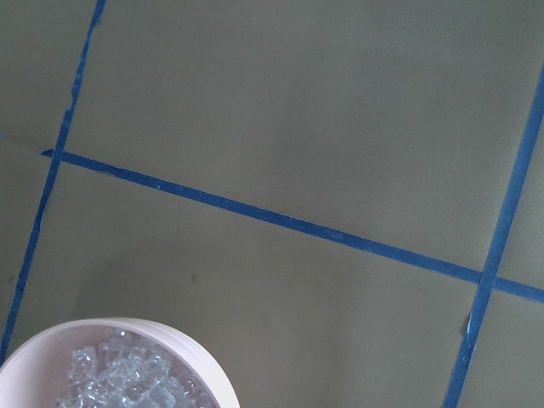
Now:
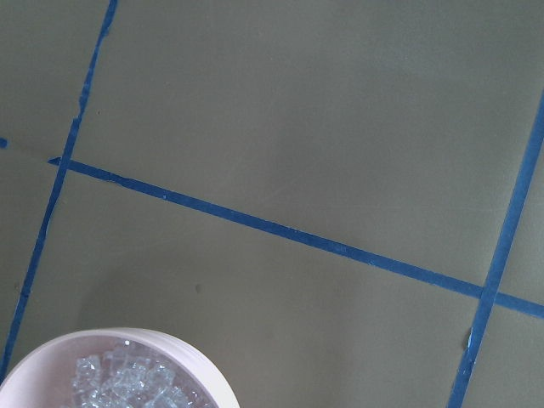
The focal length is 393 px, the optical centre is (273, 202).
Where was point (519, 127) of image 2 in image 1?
[517, 109]
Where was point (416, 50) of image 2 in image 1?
[411, 33]
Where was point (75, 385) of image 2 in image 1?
[71, 377]
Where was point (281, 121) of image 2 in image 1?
[275, 107]
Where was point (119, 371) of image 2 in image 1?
[115, 362]
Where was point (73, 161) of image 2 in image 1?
[66, 153]
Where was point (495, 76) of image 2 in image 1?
[491, 57]
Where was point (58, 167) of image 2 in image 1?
[51, 158]
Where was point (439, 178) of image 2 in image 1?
[436, 162]
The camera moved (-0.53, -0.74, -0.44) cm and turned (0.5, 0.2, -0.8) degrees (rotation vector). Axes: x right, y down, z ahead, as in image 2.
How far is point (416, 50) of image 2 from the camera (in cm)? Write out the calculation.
Match in image 1: (411, 33)
Lens distortion: small
Without the rotation = (411, 33) rotated by (-0.5, -0.2, 0.8) degrees = (411, 39)
Parallax in y = 39 - 50 = -11 px
Pixels from centre = 39 - 202 = -163 px
Depth = (focal length * move down - pixels from centre * move ahead) / parallax = (393 * (-0.74) - (-163) * (-0.44)) / (-11) = (-290.82 - 71.72) / (-11) = -362.54 / (-11) = 33.0 cm
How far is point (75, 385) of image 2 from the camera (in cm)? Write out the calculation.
Match in image 1: (71, 377)
Lens distortion: small
Without the rotation = (71, 377) rotated by (-0.5, -0.2, 0.8) degrees = (66, 379)
Parallax in x = 66 - 75 = -9 px, too small to triangulate
Estimated depth ≈ 32.8 cm
